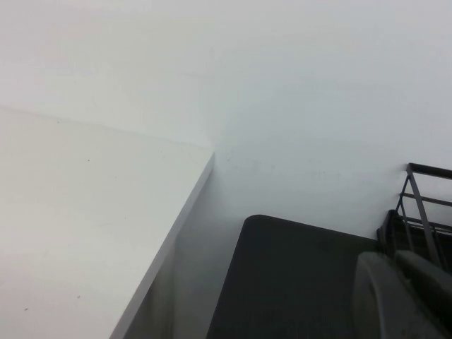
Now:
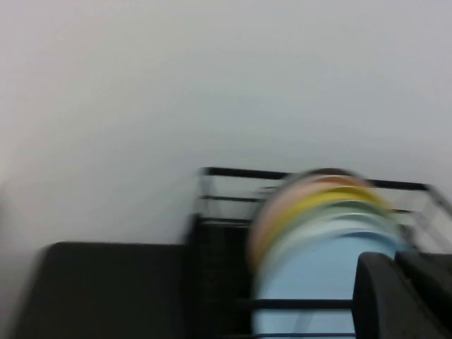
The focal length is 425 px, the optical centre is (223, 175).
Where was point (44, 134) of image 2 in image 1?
[254, 116]
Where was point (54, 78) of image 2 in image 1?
[272, 65]
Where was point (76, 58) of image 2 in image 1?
[296, 46]
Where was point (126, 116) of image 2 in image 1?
[332, 104]
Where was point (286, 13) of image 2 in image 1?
out of view
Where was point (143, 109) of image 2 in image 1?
[351, 98]
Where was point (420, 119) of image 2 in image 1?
out of view
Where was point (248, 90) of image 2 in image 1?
out of view
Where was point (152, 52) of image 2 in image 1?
[372, 41]
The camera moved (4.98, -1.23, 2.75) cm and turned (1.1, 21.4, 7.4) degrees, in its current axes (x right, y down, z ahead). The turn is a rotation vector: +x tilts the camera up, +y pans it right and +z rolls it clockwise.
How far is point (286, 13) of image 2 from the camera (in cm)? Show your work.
In image 1: out of view, so can't triangulate
Depth by eye ≈ 60.6 cm
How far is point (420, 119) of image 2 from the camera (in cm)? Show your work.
In image 1: out of view, so can't triangulate
Depth by eye ≈ 71.2 cm
